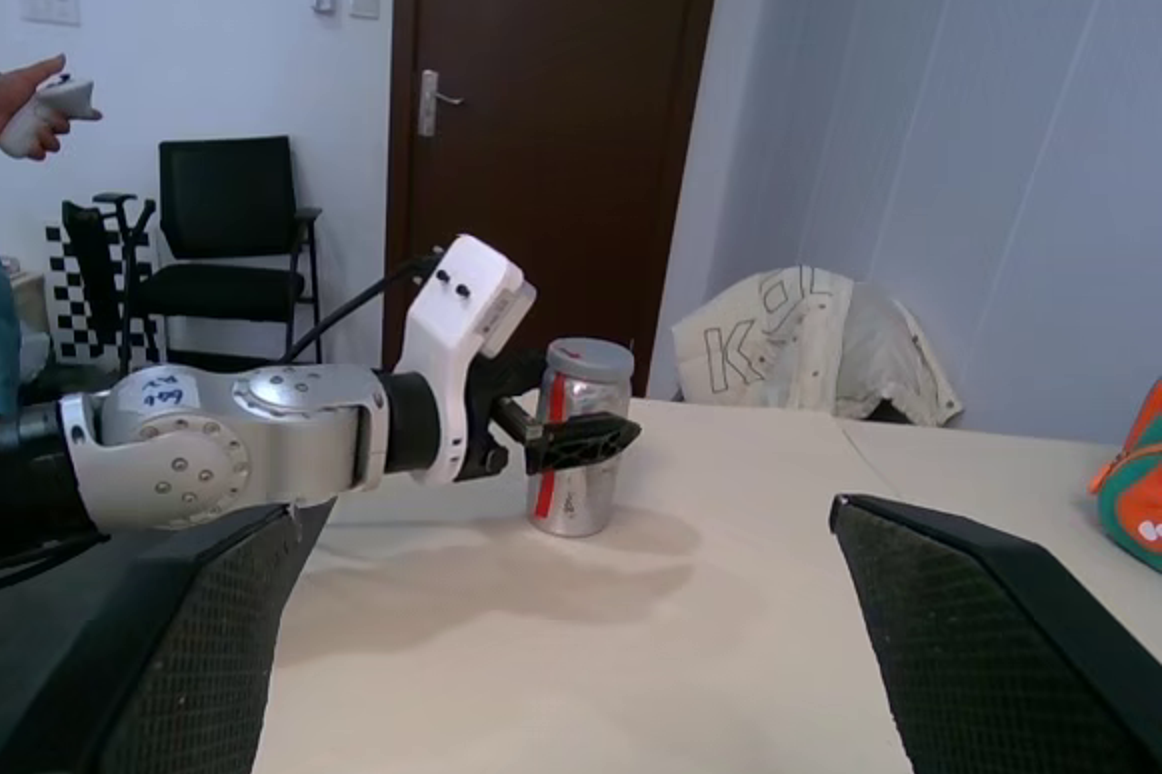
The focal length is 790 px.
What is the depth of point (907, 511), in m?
0.093
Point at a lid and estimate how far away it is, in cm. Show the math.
Pixel: (599, 361)
Opposite edges: (548, 352), (633, 366)
Apparent size = √((633 - 548)² + (366 - 352)²) = 86 px
True size ≈ 4.7 cm
Distance from the camera = focal length · true size / apparent size = 790 · 4.7 / 86 = 43.2 cm
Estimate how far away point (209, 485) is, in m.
0.296
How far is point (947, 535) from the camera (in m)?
0.081
